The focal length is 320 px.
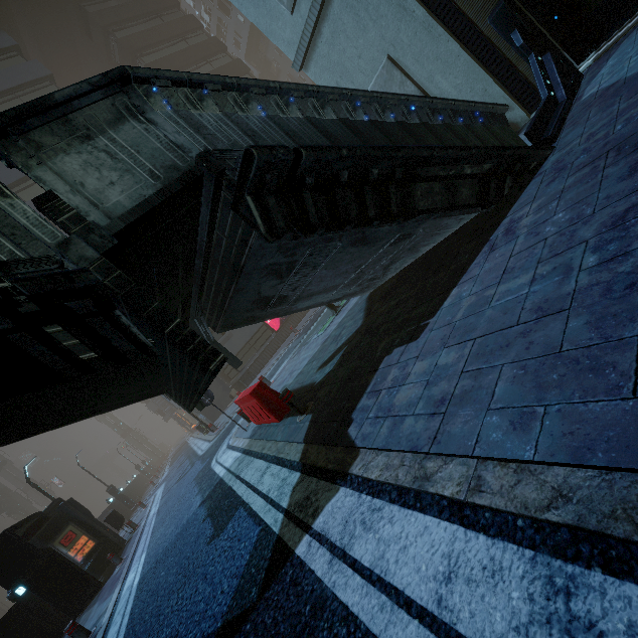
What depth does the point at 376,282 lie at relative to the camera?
819 centimetres

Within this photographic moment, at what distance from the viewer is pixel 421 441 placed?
8.57 feet

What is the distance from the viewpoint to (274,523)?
152 inches

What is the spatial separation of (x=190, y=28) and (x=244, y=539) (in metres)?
42.8

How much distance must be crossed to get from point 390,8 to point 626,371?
10.1m

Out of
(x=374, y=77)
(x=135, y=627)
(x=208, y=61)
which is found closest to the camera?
(x=135, y=627)

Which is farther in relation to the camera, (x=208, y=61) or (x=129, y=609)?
(x=208, y=61)

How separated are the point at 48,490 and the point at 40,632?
6624cm

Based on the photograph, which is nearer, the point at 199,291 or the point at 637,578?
the point at 637,578

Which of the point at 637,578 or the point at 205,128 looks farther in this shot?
the point at 205,128

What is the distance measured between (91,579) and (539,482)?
633 inches

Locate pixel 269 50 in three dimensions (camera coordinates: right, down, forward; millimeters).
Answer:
(-7399, -39769, 47830)

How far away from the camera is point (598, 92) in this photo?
5.17 meters

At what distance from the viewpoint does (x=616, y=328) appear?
1.88m

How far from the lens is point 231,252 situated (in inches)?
165

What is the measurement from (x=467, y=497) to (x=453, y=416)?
675 mm

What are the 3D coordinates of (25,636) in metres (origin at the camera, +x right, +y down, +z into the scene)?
(-9.30, 10.08, 10.17)

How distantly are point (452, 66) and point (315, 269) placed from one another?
691 cm

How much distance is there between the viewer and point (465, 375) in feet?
9.01

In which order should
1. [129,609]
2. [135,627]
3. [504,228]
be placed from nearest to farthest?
[504,228] → [135,627] → [129,609]

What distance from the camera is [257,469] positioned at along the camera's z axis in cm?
611

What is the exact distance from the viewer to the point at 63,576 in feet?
37.1

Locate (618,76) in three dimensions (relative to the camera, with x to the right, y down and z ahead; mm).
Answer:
(4532, -3659, 4893)
